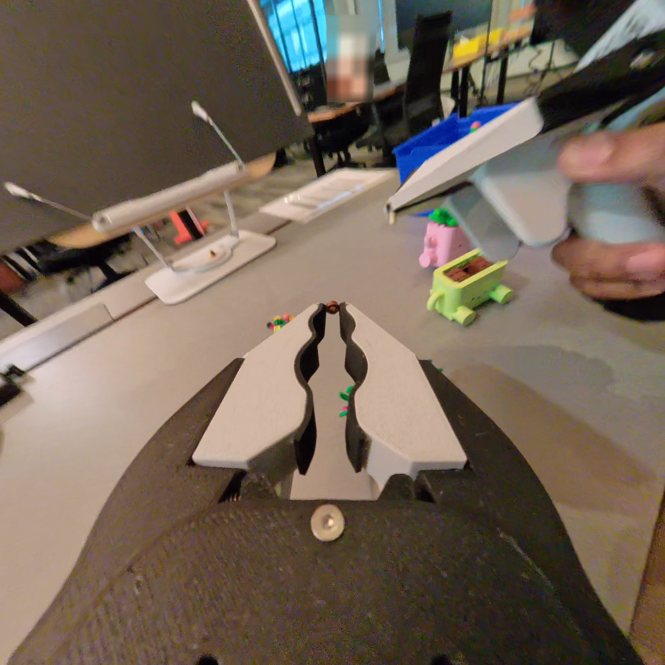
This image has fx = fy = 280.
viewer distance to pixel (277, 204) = 71.8 cm.
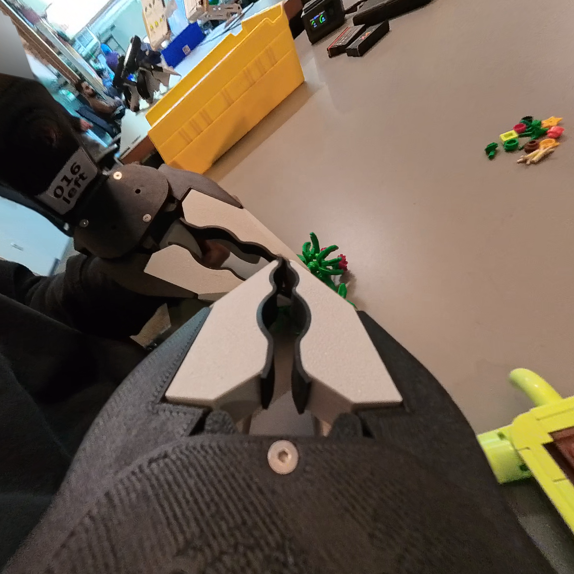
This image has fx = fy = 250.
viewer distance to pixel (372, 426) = 6.0 cm.
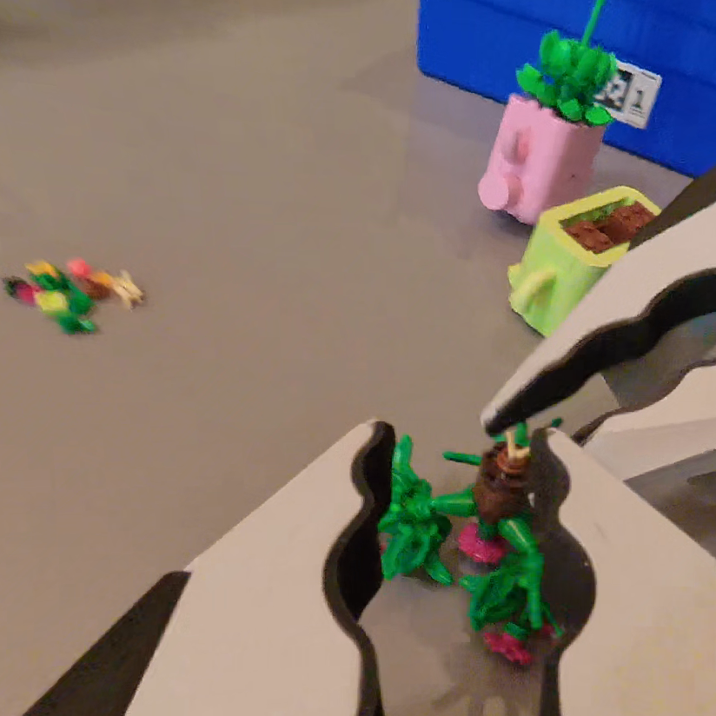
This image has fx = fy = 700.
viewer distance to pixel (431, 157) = 41.8 cm.
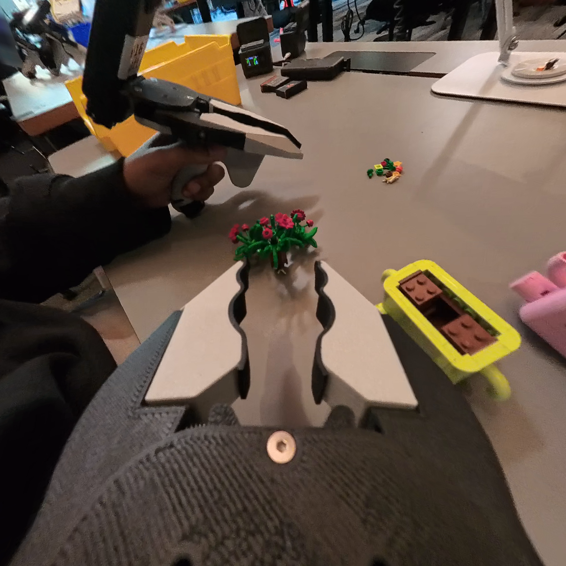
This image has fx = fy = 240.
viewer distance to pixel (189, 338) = 8.0 cm.
